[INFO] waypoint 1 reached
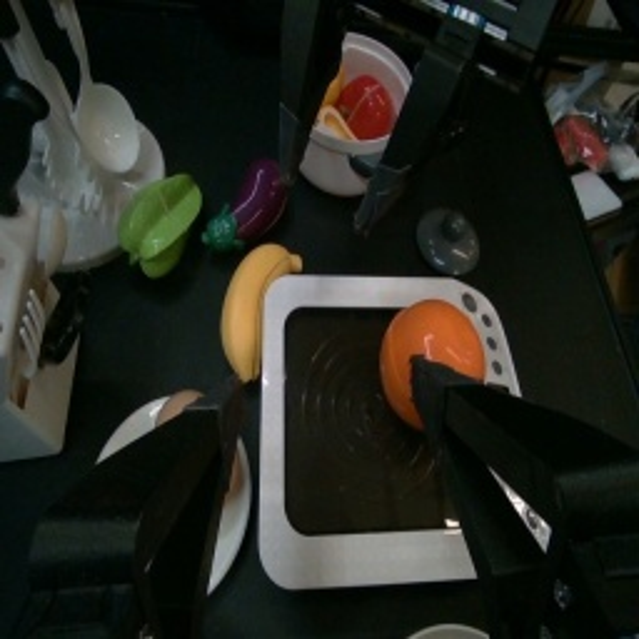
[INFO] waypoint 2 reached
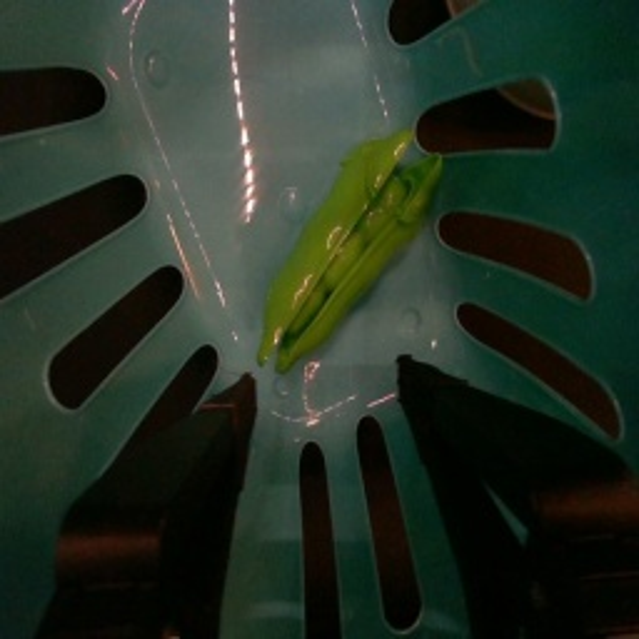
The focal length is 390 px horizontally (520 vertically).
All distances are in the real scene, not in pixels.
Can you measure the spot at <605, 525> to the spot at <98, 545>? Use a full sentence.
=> The vector from the spot at <605, 525> to the spot at <98, 545> has a length of 9 cm.
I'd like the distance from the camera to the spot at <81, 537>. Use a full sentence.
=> The range from the camera to the spot at <81, 537> is 7 cm.
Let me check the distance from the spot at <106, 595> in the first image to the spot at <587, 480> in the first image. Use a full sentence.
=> Measured point to point, the spot at <106, 595> in the first image and the spot at <587, 480> in the first image are 9 cm apart.
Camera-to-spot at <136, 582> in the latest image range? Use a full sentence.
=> Looking through the camera, the spot at <136, 582> in the latest image is about 7 cm away.
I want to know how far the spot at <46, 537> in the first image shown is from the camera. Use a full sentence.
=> Measured from the camera, the spot at <46, 537> in the first image shown is 7 cm away.
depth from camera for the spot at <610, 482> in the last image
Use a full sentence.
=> From where the picture was taken, the spot at <610, 482> in the last image is about 7 cm away.
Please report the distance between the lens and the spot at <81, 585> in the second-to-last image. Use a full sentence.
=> The spot at <81, 585> in the second-to-last image is at a depth of 7 cm.
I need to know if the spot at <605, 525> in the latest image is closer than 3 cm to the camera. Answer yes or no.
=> No
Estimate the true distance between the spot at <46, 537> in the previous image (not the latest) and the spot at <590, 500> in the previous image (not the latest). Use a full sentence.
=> Going straight from the spot at <46, 537> in the previous image (not the latest) to the spot at <590, 500> in the previous image (not the latest) covers 10 cm.
